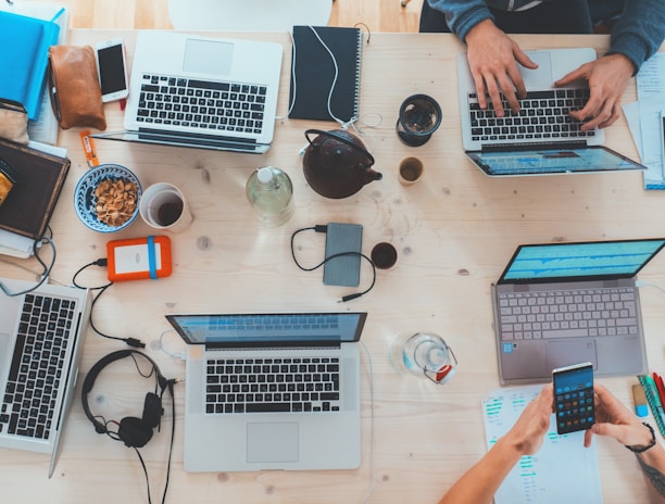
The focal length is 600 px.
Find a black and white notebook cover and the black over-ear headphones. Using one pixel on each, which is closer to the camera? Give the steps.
Black and white notebook cover: at (324, 73), depth ≈ 131.3 cm
Black over-ear headphones: at (128, 424), depth ≈ 115.5 cm
Comparison: 115.5 < 131.3
Closer to the camera: black over-ear headphones
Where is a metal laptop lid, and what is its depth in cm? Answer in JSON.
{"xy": [268, 329], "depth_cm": 115.2}
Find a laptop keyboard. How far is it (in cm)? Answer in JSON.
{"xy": [568, 314], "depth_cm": 124.2}
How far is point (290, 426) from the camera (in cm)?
120.7
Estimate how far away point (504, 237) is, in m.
1.284
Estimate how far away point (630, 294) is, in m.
1.250
